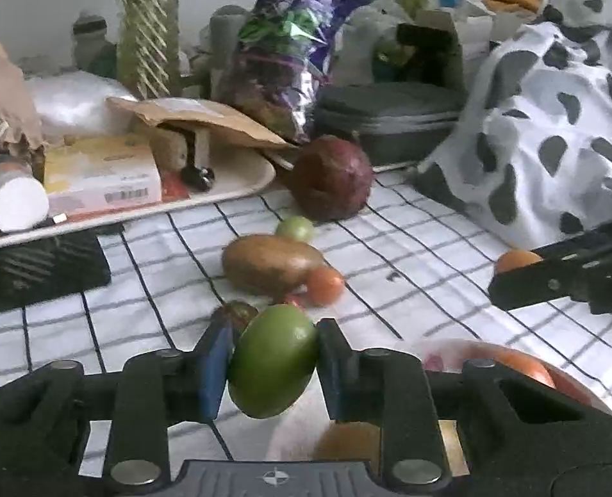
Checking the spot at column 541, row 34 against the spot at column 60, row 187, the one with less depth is the spot at column 60, row 187.
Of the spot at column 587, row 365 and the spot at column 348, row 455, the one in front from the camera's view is the spot at column 348, row 455.
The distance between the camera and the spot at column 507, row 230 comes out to 42 centimeters.
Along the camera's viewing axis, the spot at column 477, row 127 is 49 centimeters out.
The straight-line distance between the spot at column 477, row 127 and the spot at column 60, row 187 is 43 centimeters.
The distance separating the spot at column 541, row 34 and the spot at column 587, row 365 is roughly 41 centimeters.
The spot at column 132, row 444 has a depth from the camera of 7 centimeters.
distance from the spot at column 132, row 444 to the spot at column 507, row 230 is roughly 42 centimeters
